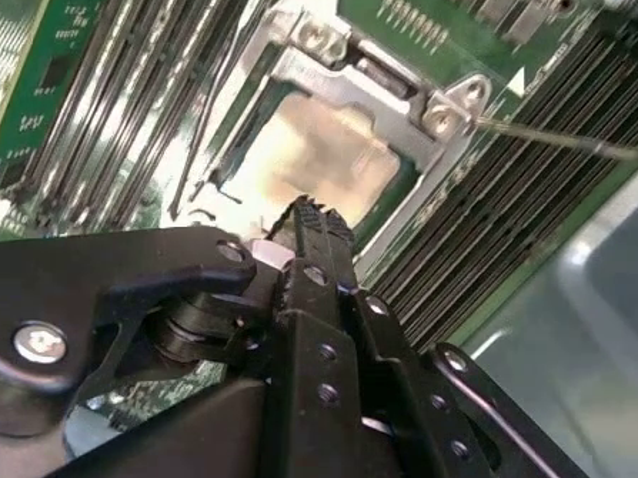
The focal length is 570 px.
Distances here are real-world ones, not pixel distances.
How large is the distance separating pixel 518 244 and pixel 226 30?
12.1cm

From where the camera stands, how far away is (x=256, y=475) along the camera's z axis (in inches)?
2.69

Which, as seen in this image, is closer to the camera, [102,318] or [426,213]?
[102,318]

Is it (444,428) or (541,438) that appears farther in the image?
(541,438)

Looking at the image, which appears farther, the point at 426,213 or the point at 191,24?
the point at 426,213

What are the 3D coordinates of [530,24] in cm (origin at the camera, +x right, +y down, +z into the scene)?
(5.8, -5.9, 16.5)

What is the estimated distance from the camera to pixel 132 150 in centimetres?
17.8

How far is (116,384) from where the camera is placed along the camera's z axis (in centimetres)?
9.4

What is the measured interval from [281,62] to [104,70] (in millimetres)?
52

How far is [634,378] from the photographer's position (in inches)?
6.33

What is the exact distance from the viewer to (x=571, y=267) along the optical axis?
0.202m

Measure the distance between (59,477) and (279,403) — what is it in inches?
1.19

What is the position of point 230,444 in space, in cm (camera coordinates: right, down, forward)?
(-1.2, 2.7, 7.2)

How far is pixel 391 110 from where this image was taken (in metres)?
0.174

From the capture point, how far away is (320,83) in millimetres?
168

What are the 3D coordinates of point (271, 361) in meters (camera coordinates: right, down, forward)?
(-0.008, 0.020, 0.091)

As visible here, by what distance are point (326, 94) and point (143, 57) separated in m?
0.055

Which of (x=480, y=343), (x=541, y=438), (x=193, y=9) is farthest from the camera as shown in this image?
(x=480, y=343)

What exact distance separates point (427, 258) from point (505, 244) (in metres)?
0.027

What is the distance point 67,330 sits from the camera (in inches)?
2.78

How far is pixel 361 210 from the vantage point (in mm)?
188

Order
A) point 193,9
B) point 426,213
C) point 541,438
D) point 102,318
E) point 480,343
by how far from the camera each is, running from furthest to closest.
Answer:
point 480,343, point 426,213, point 193,9, point 541,438, point 102,318

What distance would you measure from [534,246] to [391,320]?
0.327 ft
